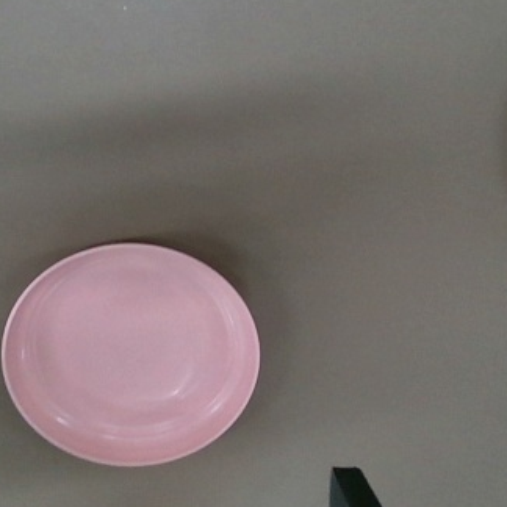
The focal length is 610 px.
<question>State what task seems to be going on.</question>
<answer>Possibly reaching for a plate</answer>
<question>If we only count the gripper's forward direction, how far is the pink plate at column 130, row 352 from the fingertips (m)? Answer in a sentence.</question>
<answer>Depth-wise, along the approach, the pink plate at column 130, row 352 lies in front of the fingers by 0.323 metres.</answer>
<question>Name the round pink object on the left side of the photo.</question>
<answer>It is a plate.</answer>
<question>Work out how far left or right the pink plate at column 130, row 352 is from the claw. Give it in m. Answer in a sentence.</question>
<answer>The lateral shift required before the jaws line up with the pink plate at column 130, row 352 is 0.039 metres to the left.</answer>
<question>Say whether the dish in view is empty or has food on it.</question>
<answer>The dish is empty.</answer>
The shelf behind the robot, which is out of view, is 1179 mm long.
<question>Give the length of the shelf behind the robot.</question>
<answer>The shelf behind the robot is 1179 mm long.</answer>
